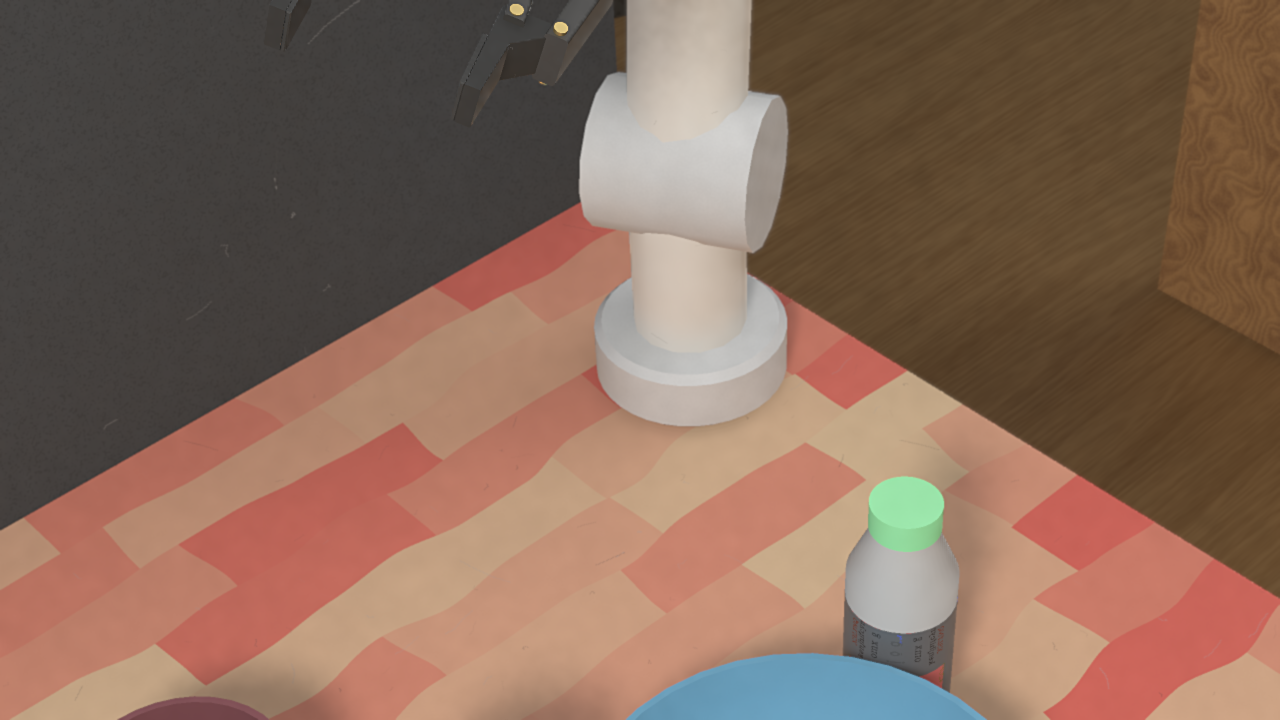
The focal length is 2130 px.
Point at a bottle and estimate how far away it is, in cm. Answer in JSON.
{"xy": [903, 584], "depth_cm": 85.7}
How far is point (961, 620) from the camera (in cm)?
97.5
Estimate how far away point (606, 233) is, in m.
1.21
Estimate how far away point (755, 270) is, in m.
2.72
